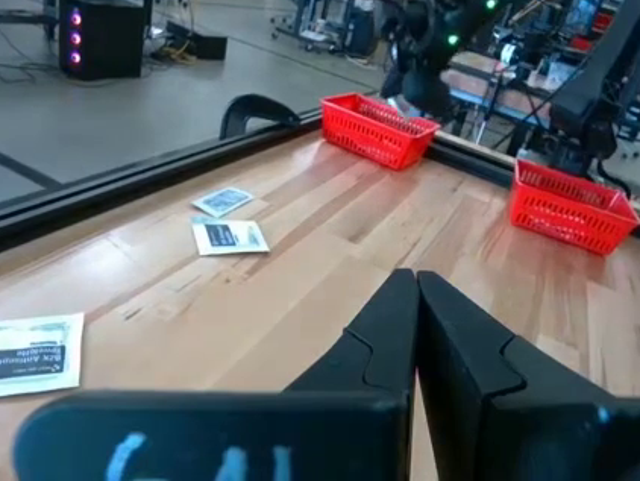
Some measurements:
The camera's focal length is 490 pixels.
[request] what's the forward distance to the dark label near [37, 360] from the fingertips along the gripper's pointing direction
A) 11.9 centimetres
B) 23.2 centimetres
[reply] A
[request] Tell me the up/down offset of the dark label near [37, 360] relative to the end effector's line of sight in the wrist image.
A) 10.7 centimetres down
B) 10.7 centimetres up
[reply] A
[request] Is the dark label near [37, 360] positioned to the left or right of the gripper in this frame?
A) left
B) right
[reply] A
